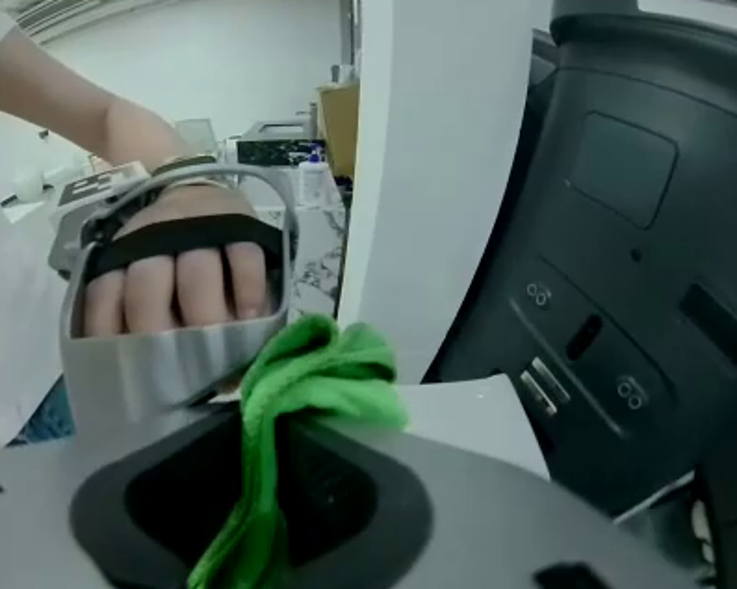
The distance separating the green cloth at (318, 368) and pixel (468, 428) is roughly 33.9 centimeters.
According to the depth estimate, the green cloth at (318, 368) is 9.9 centimeters from the camera.
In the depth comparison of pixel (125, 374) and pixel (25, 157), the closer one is pixel (125, 374).
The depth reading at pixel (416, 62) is 34.3 centimeters.
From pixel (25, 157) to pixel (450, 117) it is 454.9 centimeters.
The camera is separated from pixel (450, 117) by 40.7 centimeters.
